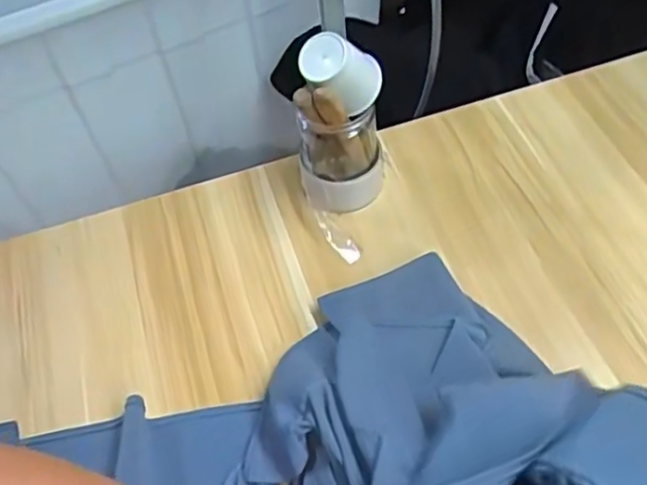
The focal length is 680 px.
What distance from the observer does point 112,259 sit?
68.9 cm

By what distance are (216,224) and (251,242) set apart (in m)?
0.04

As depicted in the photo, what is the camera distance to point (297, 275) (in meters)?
0.67

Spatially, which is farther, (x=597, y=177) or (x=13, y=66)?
(x=13, y=66)

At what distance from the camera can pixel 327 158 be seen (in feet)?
2.37

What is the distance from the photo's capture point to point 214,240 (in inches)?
27.41

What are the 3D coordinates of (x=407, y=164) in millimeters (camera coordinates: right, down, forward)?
(90, -83, 719)

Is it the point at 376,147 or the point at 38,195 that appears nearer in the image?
the point at 376,147

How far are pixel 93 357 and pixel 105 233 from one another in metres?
0.12

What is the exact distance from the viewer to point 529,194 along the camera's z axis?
0.69m

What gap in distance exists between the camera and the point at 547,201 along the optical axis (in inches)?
26.80

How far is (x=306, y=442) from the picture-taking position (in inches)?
19.84

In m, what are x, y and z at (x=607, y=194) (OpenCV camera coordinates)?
(0.284, -0.048, 0.675)

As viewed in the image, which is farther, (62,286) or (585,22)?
(585,22)

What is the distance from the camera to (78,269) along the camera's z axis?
68.8 cm

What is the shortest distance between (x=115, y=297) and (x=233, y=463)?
0.750 ft

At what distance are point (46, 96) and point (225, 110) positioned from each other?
0.29 m

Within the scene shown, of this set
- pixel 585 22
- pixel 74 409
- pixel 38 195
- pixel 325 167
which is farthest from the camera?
pixel 38 195

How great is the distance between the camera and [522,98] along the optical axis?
766 mm

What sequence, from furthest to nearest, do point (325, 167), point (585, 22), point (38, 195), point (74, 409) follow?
point (38, 195) > point (585, 22) > point (325, 167) > point (74, 409)

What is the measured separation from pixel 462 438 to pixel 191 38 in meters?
0.76

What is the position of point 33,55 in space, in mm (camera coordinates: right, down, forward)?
(-375, -243, 876)

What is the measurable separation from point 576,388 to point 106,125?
2.704 feet
